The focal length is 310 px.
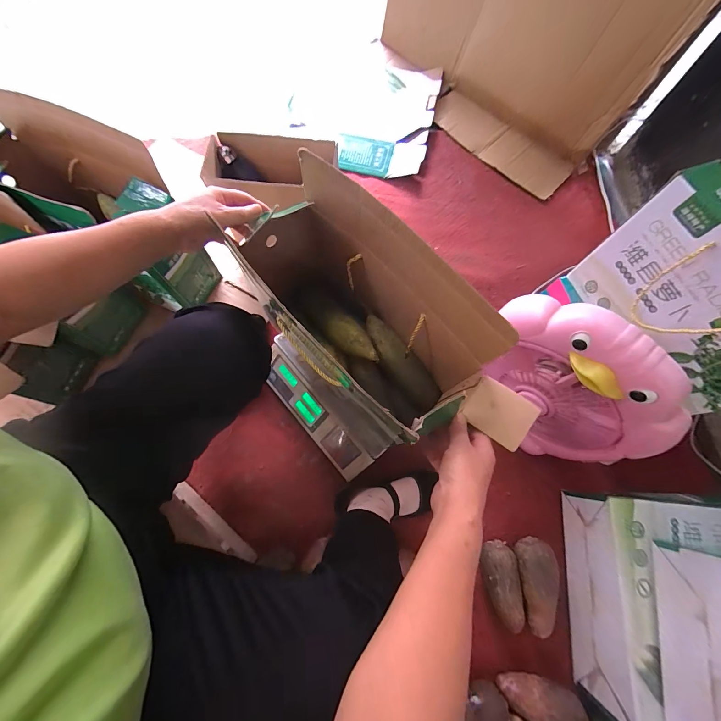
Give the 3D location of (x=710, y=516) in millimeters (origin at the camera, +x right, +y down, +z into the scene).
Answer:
(648, 289, 583)

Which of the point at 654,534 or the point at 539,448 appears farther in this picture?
the point at 539,448

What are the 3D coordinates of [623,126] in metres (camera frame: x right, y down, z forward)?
(0.822, -0.729, 0.980)

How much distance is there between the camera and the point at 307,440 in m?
0.711

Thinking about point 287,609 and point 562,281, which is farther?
point 562,281

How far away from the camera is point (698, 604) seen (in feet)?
1.574

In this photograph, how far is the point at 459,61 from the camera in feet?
3.660

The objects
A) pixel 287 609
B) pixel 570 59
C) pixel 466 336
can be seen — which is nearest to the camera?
pixel 287 609

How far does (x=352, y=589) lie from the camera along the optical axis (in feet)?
1.007

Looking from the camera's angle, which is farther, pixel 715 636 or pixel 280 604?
pixel 715 636

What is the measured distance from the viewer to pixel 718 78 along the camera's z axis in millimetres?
751

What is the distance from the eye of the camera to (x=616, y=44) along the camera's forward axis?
0.779 metres

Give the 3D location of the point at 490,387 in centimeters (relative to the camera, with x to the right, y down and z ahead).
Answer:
(15.9, 3.3, 38.6)

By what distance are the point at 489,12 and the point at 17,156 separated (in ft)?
4.460

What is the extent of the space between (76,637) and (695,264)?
821 mm

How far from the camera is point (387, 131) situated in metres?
1.072

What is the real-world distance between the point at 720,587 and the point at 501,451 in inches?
13.92

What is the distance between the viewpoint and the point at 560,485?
0.714m

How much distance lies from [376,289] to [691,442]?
815mm

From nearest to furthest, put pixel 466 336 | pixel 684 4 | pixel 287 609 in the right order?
pixel 287 609
pixel 466 336
pixel 684 4

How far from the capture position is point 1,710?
145 mm

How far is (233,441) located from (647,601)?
0.823 m

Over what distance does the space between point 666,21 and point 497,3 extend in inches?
21.30
